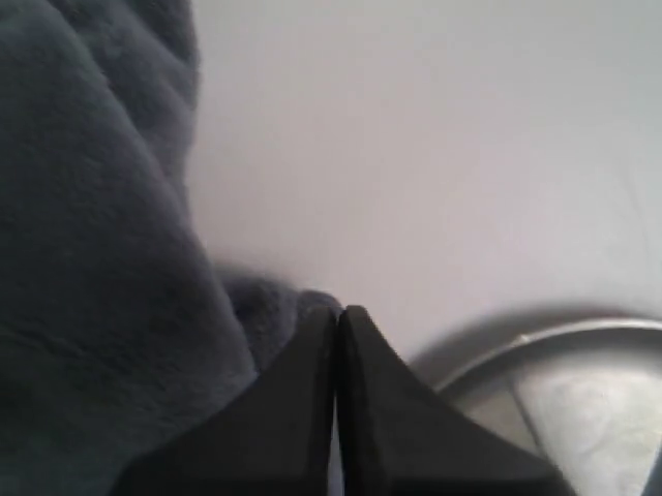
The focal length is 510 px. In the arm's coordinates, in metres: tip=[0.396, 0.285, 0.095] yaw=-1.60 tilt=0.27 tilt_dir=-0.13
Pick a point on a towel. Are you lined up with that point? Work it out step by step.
Towel: pixel (93, 257)
Where the gripper would land: (322, 282)
Gap right in the picture ≈ -0.067 m
Gap up in the picture ≈ 0.021 m
Picture right, in the arm's axes = (cos(yaw), sin(yaw)) = (cos(-1.60), sin(-1.60)) = (-0.029, -1.000)
Picture up, in the arm's axes = (-sin(yaw), cos(yaw)) = (1.000, -0.029)
Move = gap right × picture right + gap up × picture up = -0.067 × (-0.029, -1.000) + 0.021 × (1.000, -0.029) = (0.023, 0.066) m
Goal = tip + move = (0.396, 0.285) + (0.023, 0.066) = (0.419, 0.351) m
Length of the move = √(0.023² + 0.066²) = 0.070 m
Lined up (within 0.02 m)? 0.070 ≥ 0.02, so no
